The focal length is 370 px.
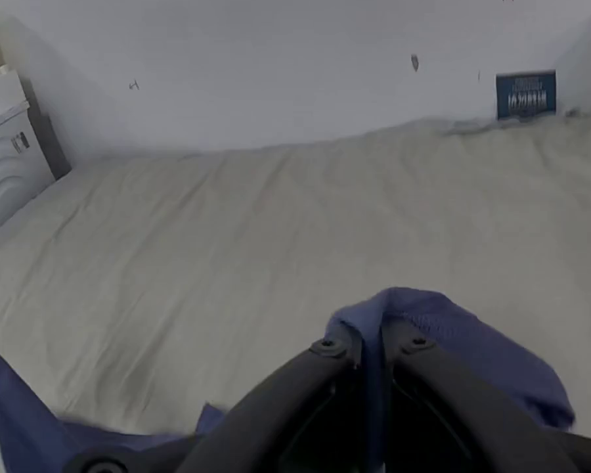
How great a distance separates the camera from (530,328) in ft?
1.40

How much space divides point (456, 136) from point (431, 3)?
0.38 metres

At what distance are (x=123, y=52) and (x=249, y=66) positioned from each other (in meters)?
0.53

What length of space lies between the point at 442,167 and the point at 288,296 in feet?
1.61

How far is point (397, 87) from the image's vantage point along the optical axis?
3.062 feet

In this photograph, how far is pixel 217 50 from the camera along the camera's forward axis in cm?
104.4

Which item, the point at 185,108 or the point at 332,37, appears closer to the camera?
the point at 332,37

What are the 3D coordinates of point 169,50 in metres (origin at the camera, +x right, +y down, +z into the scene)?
(-0.443, -0.584, 1.100)

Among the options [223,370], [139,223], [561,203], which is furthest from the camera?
[139,223]

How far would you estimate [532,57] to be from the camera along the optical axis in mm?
748

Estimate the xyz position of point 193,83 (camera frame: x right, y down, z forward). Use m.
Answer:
(-0.355, -0.484, 1.145)

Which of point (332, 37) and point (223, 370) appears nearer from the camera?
point (223, 370)

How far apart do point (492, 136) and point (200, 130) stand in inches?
37.17

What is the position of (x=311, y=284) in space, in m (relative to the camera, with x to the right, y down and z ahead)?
(0.026, 0.082, 0.638)

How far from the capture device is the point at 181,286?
0.72 m

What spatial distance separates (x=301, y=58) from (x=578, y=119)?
0.82m

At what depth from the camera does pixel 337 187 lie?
88.9cm

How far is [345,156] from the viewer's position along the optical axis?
1.01 metres

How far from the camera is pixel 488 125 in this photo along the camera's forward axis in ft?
2.97

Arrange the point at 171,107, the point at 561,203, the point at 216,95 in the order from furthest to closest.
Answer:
the point at 171,107 > the point at 216,95 > the point at 561,203

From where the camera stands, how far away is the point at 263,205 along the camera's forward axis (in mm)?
912

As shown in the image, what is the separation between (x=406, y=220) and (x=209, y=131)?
80.6 centimetres

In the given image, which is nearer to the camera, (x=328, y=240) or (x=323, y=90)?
(x=328, y=240)
